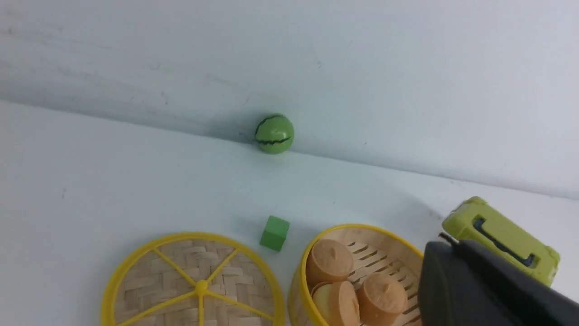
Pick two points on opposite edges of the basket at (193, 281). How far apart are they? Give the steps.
Real size ≈ 21.0 cm
Edges: (111, 279), (275, 279)
Size in the image = 275 - 111 = 164 px
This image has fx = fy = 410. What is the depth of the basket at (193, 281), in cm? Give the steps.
Distance = focal length · real size / size in the image = 410 · 21.0 / 164 = 52.5 cm
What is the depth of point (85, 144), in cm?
68.9
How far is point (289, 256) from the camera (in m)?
0.630
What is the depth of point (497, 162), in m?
0.928
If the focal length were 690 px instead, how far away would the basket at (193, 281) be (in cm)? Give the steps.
Distance = focal length · real size / size in the image = 690 · 21.0 / 164 = 88.4 cm
